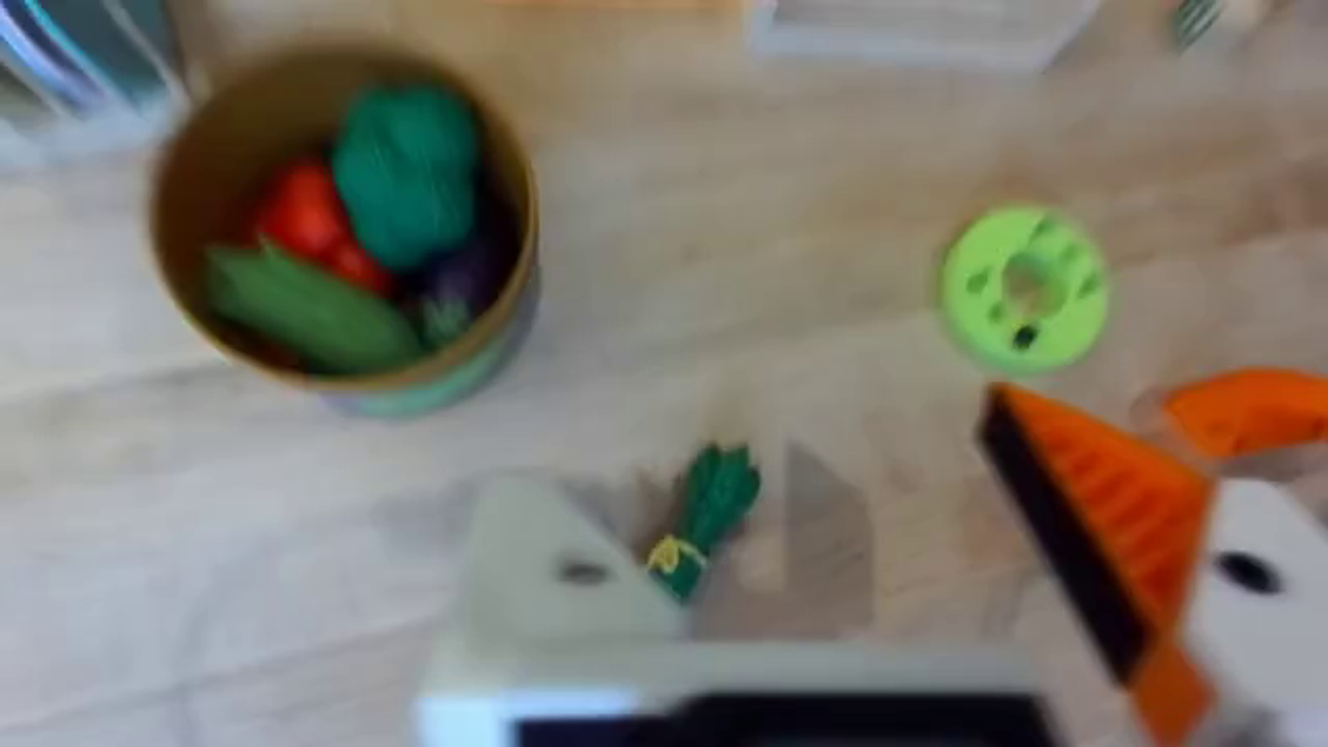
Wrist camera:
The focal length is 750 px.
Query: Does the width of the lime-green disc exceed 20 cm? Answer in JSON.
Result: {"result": false}
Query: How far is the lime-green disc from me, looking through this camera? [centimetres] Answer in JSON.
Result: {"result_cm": 42.0}
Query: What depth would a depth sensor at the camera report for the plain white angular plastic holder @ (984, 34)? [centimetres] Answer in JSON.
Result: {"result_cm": 43.9}
